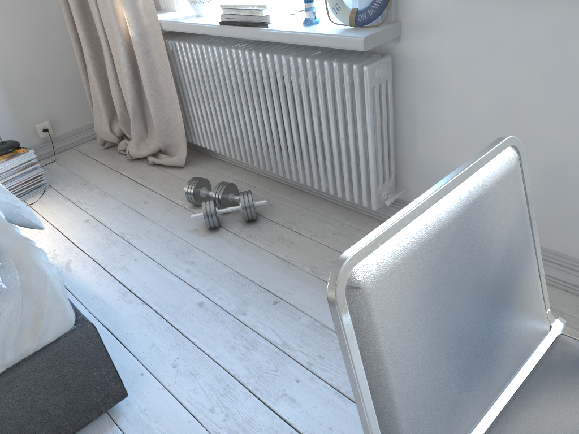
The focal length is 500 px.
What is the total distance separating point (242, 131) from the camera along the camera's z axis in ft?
7.48

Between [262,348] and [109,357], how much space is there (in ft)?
1.45

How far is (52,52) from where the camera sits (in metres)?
3.00

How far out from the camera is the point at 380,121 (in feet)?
5.74

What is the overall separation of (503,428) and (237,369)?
34.8 inches

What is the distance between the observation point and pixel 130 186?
2.62 metres

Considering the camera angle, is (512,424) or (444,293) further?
(512,424)

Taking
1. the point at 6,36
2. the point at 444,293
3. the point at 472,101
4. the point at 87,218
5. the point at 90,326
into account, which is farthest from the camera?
the point at 6,36

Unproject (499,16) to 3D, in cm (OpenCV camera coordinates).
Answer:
(57, -57, 136)

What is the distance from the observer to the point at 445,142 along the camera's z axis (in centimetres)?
168

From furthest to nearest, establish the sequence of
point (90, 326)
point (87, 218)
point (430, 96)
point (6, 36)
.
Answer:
point (6, 36)
point (87, 218)
point (430, 96)
point (90, 326)

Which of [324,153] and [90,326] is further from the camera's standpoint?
[324,153]

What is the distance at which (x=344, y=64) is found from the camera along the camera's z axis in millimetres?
1654

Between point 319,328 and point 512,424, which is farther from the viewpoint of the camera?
point 319,328

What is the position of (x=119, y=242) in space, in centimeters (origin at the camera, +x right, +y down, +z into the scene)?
(-74, 7, 216)

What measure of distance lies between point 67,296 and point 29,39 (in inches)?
89.2

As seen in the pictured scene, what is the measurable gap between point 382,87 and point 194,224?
1004mm

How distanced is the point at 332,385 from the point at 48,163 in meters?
2.44

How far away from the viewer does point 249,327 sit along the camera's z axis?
5.29 ft

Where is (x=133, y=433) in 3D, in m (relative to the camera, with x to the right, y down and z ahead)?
(-0.42, 0.55, 1.34)

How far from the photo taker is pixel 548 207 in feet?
4.99

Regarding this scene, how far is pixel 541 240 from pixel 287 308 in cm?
84

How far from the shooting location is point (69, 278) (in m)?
1.99
